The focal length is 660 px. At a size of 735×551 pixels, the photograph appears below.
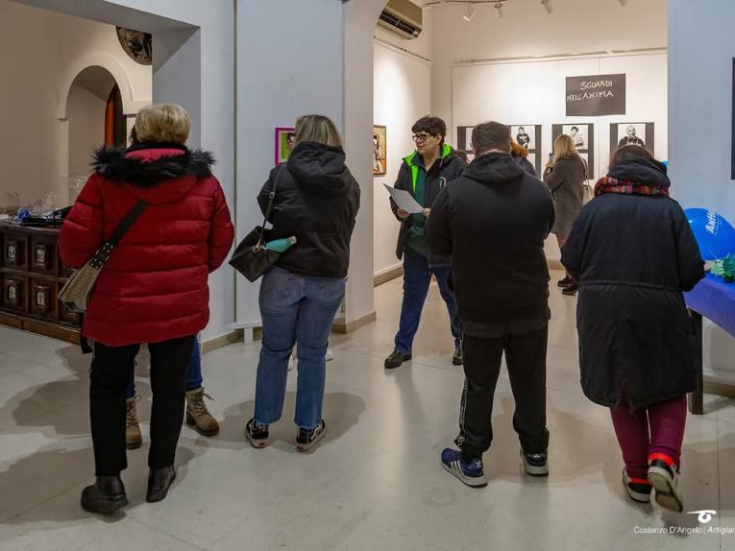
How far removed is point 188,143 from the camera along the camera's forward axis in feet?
15.5

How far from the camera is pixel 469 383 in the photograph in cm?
269

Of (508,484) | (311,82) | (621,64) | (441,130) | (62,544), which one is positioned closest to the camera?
(62,544)

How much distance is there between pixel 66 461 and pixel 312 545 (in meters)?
1.38

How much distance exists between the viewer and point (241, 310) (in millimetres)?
5105

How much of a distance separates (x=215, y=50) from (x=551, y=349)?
3.34 m

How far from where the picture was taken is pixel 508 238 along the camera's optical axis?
251 centimetres

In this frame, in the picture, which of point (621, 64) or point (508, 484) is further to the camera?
point (621, 64)

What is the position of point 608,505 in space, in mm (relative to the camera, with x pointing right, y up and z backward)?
(953, -910, -2587)

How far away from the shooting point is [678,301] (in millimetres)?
2395

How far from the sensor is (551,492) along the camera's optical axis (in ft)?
8.86

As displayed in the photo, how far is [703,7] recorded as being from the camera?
3.64 m

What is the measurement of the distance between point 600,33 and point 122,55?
565 cm

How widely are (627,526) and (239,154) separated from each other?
11.9ft

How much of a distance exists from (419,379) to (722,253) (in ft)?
6.24

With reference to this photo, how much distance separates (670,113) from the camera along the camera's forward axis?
12.3ft

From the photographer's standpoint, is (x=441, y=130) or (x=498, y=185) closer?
(x=498, y=185)

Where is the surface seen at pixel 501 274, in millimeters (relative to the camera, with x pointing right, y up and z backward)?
(517, 6, -2541)

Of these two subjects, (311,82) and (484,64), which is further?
(484,64)

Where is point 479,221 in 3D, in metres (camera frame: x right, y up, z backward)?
(0.43, 0.21, -2.51)

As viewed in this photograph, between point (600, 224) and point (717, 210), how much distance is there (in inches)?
68.3

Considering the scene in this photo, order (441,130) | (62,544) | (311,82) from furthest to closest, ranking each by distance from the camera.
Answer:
(311,82) > (441,130) > (62,544)

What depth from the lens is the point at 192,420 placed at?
3.40 meters
